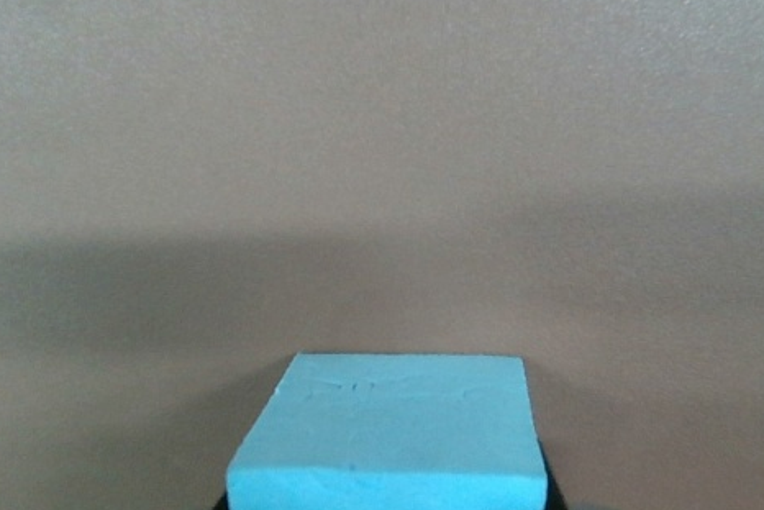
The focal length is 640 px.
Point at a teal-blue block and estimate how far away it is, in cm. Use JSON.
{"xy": [389, 478], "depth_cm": 11.5}
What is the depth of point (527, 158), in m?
0.164
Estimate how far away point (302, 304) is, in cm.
17.2
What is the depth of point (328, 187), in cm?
16.7
